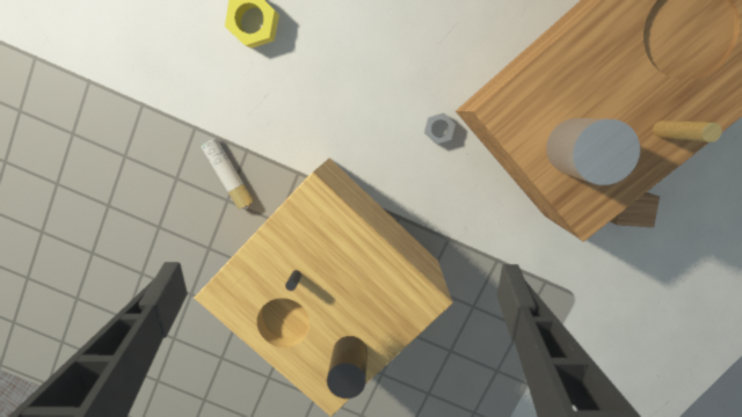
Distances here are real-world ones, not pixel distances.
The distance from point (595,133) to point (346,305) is 13.7 centimetres.
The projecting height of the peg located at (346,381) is 2.7 centimetres.
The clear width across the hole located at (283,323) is 2.7 centimetres.
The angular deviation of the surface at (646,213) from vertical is 90 degrees.
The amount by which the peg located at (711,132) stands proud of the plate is 3.7 centimetres.
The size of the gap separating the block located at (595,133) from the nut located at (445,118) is 0.5 centimetres.
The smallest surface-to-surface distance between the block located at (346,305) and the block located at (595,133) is 6.8 centimetres.
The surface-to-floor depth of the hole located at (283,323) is 1.1 centimetres.
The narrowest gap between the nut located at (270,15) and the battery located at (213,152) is 5.7 centimetres.
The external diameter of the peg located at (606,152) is 2.7 centimetres.
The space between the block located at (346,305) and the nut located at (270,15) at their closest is 7.5 centimetres.
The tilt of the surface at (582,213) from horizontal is 0 degrees.
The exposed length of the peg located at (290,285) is 1.5 centimetres.
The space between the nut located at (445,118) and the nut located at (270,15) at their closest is 10.0 centimetres.
